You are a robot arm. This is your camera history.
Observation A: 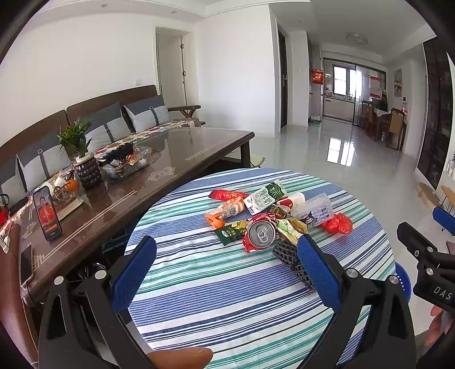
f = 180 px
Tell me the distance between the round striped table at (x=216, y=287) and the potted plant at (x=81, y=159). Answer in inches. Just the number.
26.1
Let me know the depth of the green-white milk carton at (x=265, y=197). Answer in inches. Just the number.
16.8
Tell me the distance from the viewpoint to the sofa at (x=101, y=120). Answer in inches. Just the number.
53.9
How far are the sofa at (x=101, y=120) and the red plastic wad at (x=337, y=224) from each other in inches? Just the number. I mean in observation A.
80.8
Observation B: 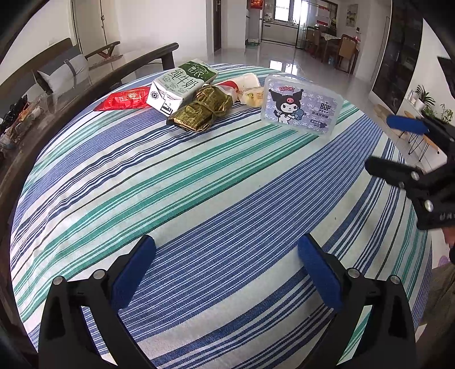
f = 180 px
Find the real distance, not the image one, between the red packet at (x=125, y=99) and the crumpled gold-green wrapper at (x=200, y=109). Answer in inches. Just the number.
5.3
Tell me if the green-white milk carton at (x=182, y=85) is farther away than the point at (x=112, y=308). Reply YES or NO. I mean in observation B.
YES.
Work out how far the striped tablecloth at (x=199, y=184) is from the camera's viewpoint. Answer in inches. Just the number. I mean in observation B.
5.5
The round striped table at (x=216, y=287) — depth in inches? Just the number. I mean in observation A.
10.7
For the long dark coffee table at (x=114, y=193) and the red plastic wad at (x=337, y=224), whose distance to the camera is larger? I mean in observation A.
long dark coffee table
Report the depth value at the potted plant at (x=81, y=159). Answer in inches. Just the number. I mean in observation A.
19.6
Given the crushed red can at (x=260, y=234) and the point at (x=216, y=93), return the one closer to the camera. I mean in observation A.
crushed red can at (x=260, y=234)
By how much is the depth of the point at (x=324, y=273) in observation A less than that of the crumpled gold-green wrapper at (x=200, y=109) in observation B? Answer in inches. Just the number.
4.0
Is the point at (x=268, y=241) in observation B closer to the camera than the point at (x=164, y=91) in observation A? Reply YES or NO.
YES.
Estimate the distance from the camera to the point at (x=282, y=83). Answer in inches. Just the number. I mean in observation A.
116.3
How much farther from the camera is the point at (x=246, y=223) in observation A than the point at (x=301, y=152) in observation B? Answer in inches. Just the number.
8.6
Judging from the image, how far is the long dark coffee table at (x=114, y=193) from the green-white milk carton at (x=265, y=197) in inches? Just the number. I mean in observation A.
19.3
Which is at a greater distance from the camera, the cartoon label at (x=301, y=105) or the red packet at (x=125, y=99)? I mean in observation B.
red packet
